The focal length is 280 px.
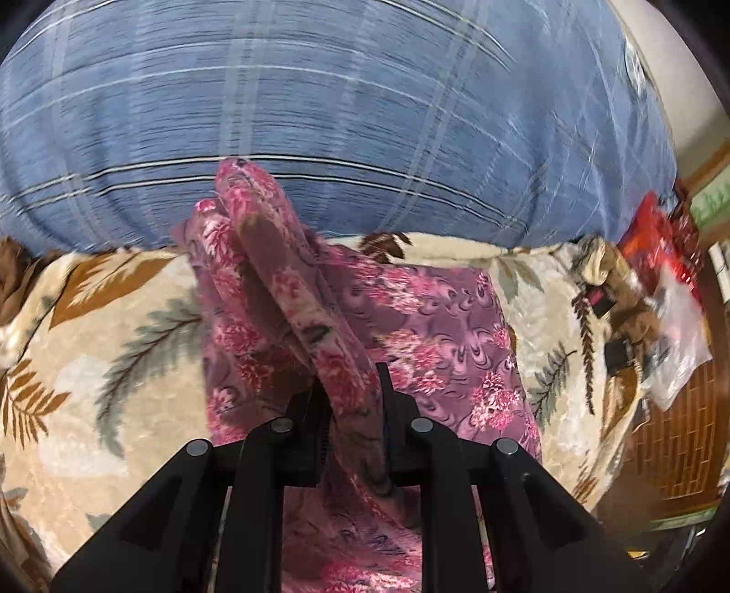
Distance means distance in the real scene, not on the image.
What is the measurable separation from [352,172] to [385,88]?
0.233ft

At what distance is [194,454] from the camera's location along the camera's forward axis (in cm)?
6.1

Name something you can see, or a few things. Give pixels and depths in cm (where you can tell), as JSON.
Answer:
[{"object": "leaf-print blanket", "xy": [105, 329]}, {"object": "blue plaid pillow", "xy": [347, 119], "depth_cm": 16.5}]

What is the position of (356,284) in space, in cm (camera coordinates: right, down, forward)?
(0.3, -1.1, 22.7)

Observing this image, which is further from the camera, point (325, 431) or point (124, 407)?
point (124, 407)

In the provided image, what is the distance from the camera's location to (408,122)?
6.89 inches

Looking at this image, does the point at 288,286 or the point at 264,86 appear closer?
the point at 288,286

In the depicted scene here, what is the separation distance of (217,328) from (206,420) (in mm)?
104

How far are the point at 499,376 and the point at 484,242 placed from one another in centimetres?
16.9

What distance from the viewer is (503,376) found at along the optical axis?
0.23 metres

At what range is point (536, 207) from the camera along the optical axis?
279 millimetres

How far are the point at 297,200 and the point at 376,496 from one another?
0.20m

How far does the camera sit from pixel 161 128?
0.13 m

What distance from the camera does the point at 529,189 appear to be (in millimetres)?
252

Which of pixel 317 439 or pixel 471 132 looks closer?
pixel 317 439

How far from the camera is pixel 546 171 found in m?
0.24

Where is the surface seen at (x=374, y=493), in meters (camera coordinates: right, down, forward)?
(0.007, 0.063, 0.075)

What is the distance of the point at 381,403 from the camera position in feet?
0.29
